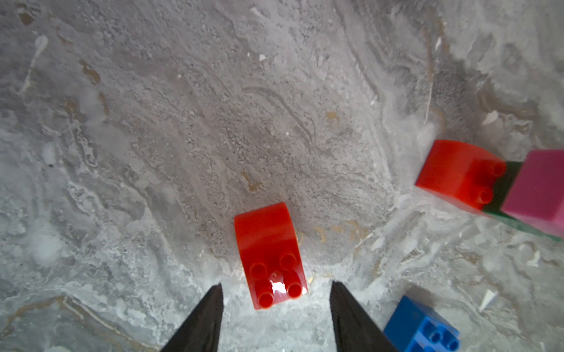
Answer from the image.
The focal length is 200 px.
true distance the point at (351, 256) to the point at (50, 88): 19 cm
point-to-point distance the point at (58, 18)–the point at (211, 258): 14 cm
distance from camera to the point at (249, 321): 13 cm
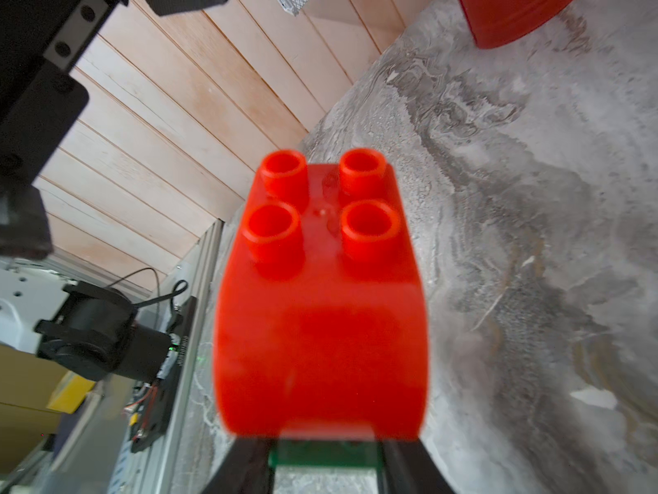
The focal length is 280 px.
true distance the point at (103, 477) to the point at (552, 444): 49 cm
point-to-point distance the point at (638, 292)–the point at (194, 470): 33 cm
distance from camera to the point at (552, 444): 11 cm
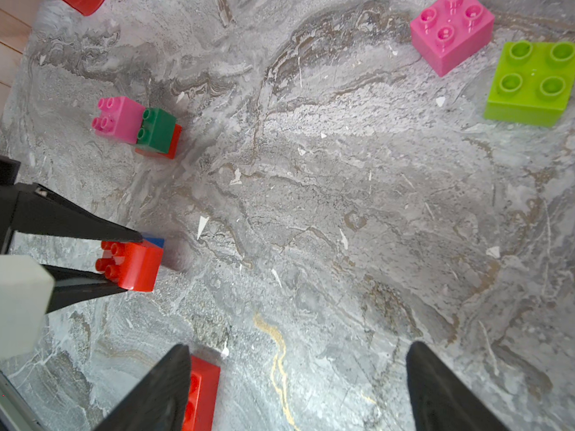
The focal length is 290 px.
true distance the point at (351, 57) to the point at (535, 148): 13 cm
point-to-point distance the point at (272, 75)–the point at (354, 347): 20 cm
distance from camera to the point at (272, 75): 24 cm
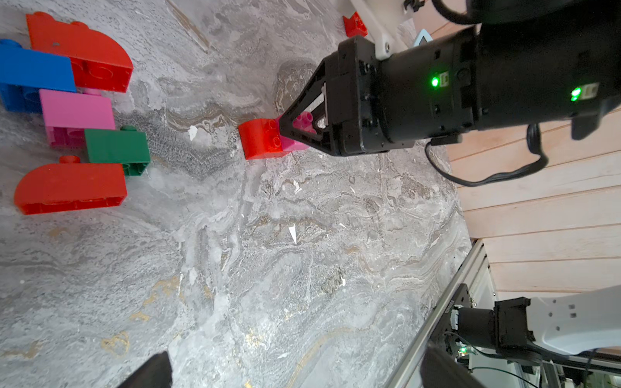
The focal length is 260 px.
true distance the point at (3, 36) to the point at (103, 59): 6 cm
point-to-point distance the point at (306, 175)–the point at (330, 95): 12 cm
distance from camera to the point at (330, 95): 19 cm
